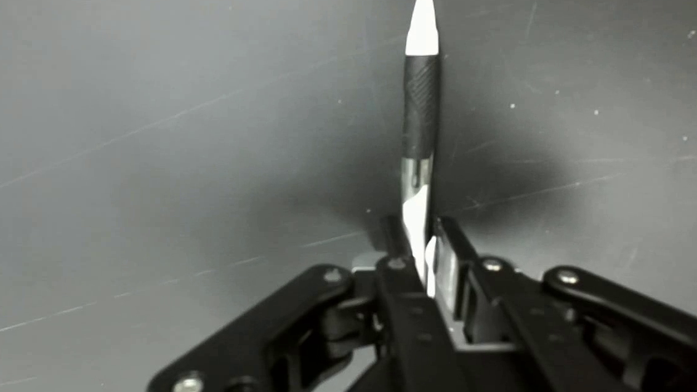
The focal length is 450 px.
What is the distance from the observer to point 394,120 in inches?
6.63

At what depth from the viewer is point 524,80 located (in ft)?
0.531

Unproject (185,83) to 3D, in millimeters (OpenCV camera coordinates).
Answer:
(-62, -43, 171)

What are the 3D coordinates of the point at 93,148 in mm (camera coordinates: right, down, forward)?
(-103, -19, 180)

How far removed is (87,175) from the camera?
183mm

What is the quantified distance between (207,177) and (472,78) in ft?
0.354

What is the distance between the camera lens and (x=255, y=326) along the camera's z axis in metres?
0.099

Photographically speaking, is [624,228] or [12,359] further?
[12,359]

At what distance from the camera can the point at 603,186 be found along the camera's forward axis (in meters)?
0.169

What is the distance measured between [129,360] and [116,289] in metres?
0.035

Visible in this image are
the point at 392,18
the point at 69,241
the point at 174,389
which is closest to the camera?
the point at 174,389

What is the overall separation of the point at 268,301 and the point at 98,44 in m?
0.127

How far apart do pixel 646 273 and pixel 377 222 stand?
0.344ft

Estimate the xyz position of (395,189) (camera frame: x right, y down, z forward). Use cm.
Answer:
(1.8, -0.2, 17.5)

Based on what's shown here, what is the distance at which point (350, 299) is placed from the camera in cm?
11.9

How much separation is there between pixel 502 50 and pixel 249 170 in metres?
0.103

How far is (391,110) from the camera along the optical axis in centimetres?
16.7

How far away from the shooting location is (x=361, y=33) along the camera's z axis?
6.37 inches

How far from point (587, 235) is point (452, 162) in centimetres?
5.9

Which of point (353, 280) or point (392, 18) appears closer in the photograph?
point (353, 280)

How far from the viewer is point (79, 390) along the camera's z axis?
0.689 ft

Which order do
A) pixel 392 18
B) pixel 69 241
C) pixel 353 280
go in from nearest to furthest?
pixel 353 280, pixel 392 18, pixel 69 241
